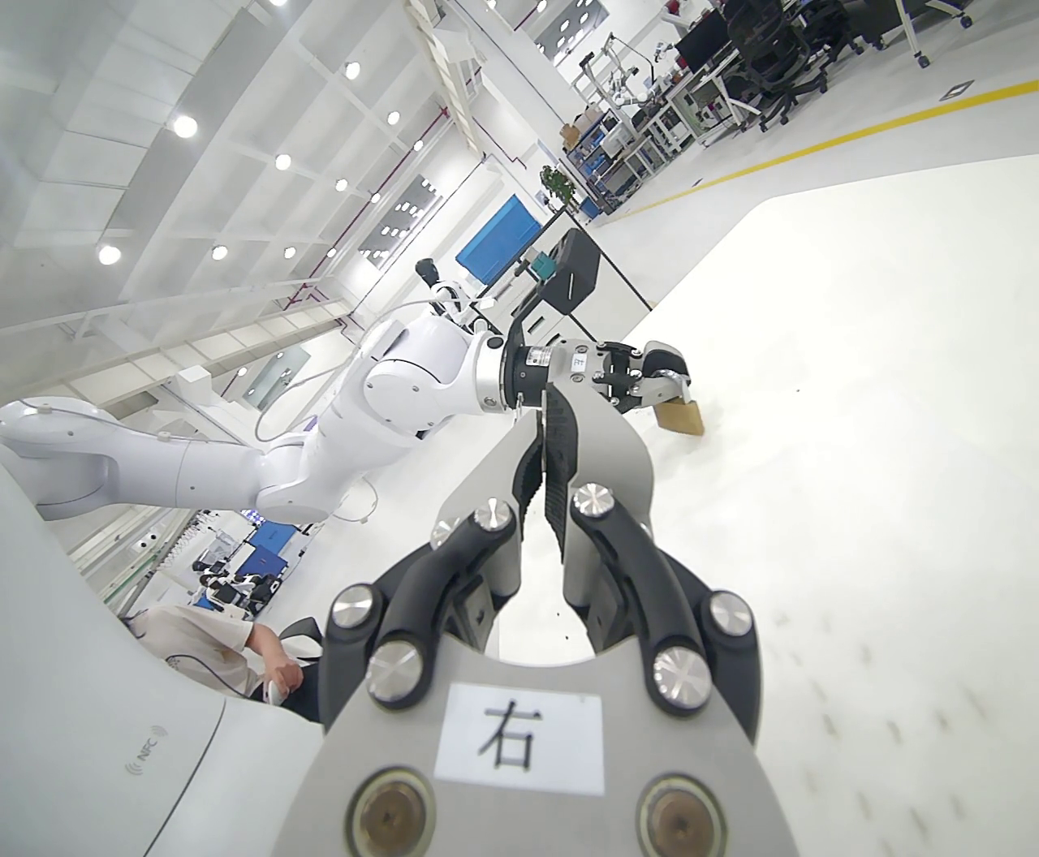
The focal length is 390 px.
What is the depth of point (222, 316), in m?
5.038
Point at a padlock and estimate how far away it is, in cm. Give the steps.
Position in the image: (680, 417)
Endpoints: (654, 411), (701, 420)
Apparent size = sqrt((701 - 654)**2 + (420 - 411)**2) = 48 px
Actual size ~ 4.2 cm
Distance = focal length * actual size / apparent size = 390 * 4.2 / 48 = 34.1 cm
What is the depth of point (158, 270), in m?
3.718
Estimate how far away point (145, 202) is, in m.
3.045
